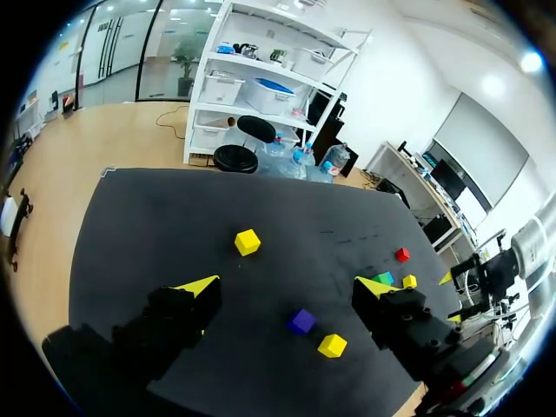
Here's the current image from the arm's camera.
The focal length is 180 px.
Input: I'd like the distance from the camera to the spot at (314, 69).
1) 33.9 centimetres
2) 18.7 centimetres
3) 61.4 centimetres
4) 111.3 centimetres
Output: 4
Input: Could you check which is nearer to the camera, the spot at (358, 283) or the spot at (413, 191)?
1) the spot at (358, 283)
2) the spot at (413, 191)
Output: 1
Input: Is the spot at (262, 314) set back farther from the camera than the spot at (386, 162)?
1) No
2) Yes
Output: 1
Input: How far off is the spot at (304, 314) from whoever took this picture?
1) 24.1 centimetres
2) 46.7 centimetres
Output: 1
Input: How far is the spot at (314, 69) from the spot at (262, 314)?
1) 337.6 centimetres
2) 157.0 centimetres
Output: 2
